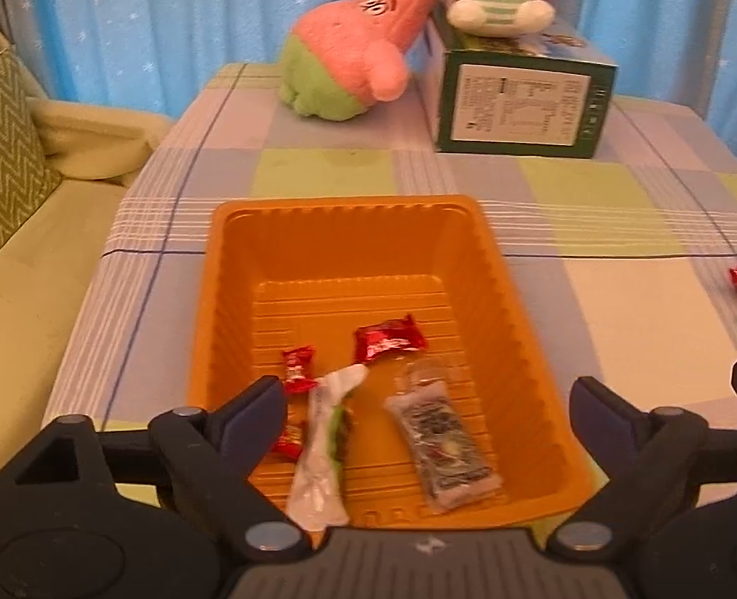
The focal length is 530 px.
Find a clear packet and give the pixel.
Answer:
[444, 446]

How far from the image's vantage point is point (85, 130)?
103.7cm

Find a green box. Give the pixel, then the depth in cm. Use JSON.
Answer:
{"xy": [522, 108], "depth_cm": 55.0}

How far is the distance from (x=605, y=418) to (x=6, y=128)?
1.225 metres

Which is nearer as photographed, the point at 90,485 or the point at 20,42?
the point at 90,485

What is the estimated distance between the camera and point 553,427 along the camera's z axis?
282mm

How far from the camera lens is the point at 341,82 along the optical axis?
0.576 meters

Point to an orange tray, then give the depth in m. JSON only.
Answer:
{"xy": [245, 261], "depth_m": 0.415}

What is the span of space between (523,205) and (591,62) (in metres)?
0.188

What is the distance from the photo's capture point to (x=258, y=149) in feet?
1.912

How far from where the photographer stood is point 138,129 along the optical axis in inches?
39.45

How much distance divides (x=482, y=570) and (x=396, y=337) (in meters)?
0.330

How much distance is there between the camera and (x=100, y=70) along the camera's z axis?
3.646 feet

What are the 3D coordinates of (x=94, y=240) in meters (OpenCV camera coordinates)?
(-0.560, -0.107, 0.973)

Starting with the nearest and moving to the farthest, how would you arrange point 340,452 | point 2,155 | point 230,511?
point 230,511, point 340,452, point 2,155

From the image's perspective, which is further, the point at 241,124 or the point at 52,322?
the point at 52,322

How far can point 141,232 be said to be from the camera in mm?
477

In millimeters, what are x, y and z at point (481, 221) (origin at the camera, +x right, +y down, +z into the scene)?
(88, -61, 407)

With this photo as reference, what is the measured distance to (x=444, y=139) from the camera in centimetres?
57.8

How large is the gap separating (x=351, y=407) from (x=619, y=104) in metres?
0.666
